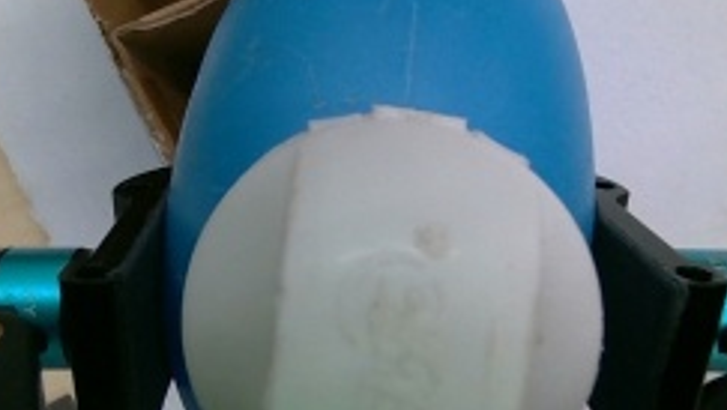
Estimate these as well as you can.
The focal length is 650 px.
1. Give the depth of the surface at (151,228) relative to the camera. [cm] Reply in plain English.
The z-distance from the camera to the surface at (151,228) is 8.6 cm.
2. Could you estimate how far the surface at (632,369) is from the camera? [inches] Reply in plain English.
The range from the camera to the surface at (632,369) is 3.5 in.
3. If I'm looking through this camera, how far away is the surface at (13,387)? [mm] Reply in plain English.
Relative to the camera, the surface at (13,387) sits at a depth of 60 mm.
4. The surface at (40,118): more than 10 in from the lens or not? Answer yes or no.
Yes.
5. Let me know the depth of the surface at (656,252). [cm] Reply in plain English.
The camera is separated from the surface at (656,252) by 8.7 cm.
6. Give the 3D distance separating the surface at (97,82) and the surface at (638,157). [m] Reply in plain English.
In the real scene, the surface at (97,82) and the surface at (638,157) are separated by 0.316 m, point to point.
